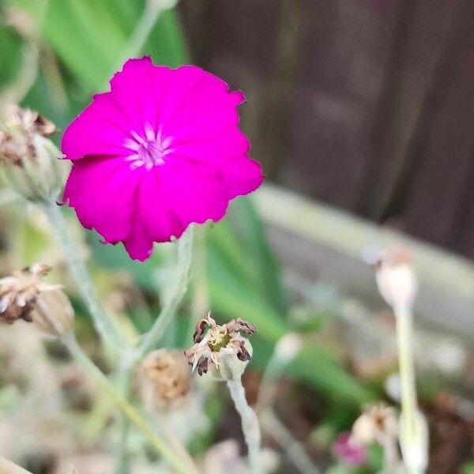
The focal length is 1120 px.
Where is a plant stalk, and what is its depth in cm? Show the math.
Position in the image: (82, 278)
Edges: (47, 202), (115, 351)
Apparent size = √((115 - 47)² + (351 - 202)²) = 164 px
Real size ≈ 2.7 cm
Depth = focal length · real size / apparent size = 1120 · 2.7 / 164 = 18.4 cm
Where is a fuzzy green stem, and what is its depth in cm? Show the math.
Position in the image: (406, 382)
Edges: (403, 306), (411, 472)
Apparent size = √((411 - 403)² + (472 - 306)²) = 166 px
Real size ≈ 3.0 cm
Depth = focal length · real size / apparent size = 1120 · 3.0 / 166 = 20.2 cm
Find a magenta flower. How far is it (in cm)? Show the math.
Position in the image: (157, 156)
Edges: (80, 219), (241, 92)
Apparent size = √((241 - 80)² + (219 - 92)²) = 205 px
Real size ≈ 3.0 cm
Depth = focal length · real size / apparent size = 1120 · 3.0 / 205 = 16.4 cm
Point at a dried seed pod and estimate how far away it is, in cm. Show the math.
Position in the image: (220, 347)
Edges: (189, 363), (256, 330)
Apparent size = √((256 - 189)² + (363 - 330)²) = 75 px
Real size ≈ 1.1 cm
Depth = focal length · real size / apparent size = 1120 · 1.1 / 75 = 16.4 cm
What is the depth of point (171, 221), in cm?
16.0
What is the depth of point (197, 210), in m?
0.16
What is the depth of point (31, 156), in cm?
17.4
